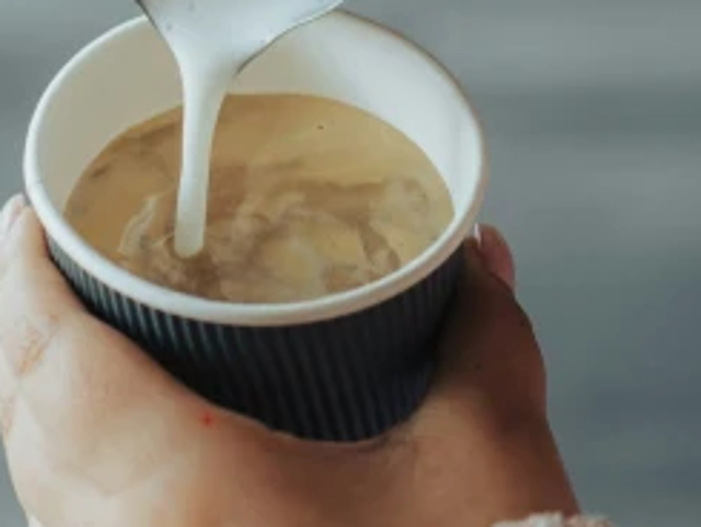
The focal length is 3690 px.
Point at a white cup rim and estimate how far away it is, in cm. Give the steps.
Pixel: (224, 307)
Edge pixels: (35, 210), (476, 216)
Size in the image = sqrt((476 - 35)**2 + (216 - 210)**2) = 441 px
Physical size ~ 7.8 cm
Distance = focal length * physical size / size in the image = 3690 * 7.8 / 441 = 65.3 cm
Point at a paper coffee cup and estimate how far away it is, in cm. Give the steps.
Pixel: (293, 339)
Edge pixels: (70, 64), (430, 368)
Size in the image = sqrt((430 - 70)**2 + (368 - 64)**2) = 471 px
Physical size ~ 8.6 cm
Distance = focal length * physical size / size in the image = 3690 * 8.6 / 471 = 67.4 cm
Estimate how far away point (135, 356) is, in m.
0.667
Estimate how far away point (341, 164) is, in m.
0.716
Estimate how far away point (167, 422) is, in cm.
66.2
